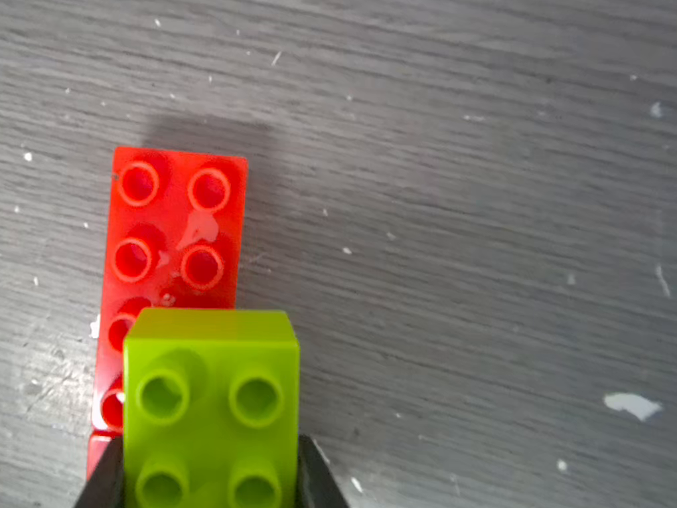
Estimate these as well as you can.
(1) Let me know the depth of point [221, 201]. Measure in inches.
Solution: roughly 3.8 in
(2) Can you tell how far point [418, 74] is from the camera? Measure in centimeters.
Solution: roughly 12.0 cm
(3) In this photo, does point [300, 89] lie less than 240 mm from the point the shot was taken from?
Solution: yes
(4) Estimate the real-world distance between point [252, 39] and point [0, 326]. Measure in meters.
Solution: roughly 0.102 m
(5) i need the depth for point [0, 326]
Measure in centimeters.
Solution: roughly 10.8 cm
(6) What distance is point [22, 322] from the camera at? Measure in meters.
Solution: roughly 0.109 m
